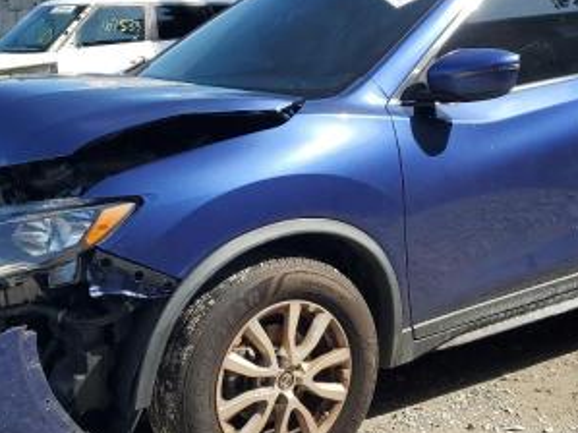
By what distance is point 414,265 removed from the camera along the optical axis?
377 centimetres

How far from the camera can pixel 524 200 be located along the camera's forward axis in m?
4.02

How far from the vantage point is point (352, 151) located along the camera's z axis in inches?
142

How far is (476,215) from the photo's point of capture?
390cm

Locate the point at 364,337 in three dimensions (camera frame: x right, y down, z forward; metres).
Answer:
(0.26, 0.41, 3.62)

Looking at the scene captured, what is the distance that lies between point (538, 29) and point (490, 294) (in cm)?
109

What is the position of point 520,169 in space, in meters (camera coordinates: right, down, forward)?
(0.88, -0.18, 3.99)

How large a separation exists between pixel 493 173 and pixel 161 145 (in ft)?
4.16

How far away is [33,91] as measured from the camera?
139 inches

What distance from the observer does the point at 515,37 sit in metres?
4.15

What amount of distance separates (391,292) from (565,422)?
0.97 m

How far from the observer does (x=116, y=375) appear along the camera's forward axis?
3.25 m

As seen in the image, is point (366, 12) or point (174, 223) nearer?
point (174, 223)

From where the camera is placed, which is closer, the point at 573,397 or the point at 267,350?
the point at 267,350

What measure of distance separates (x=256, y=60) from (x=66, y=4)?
828cm

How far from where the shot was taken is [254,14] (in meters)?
4.75

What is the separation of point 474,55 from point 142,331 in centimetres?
150

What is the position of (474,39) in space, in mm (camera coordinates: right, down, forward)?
(705, -671, 4015)

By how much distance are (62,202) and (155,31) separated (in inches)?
346

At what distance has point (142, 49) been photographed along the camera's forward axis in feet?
37.8
